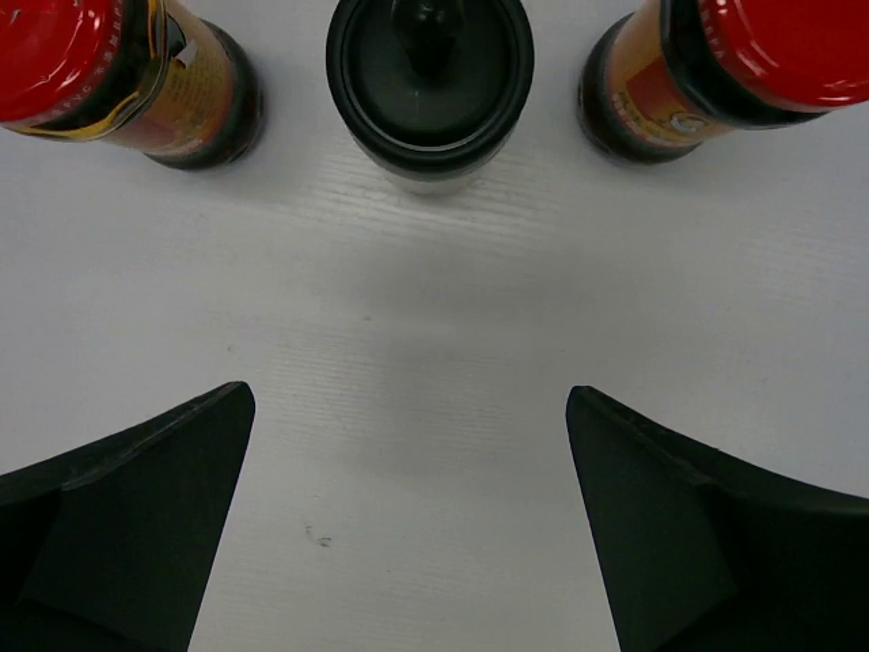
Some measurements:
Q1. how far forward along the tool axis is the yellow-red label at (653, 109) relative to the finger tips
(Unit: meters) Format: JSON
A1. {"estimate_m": 0.104}

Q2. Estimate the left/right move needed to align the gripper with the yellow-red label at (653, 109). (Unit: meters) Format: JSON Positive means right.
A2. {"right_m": 0.087}

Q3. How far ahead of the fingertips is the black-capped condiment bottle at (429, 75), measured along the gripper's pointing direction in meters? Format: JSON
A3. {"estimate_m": 0.070}

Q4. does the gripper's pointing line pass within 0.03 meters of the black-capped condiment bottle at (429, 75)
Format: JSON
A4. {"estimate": false}

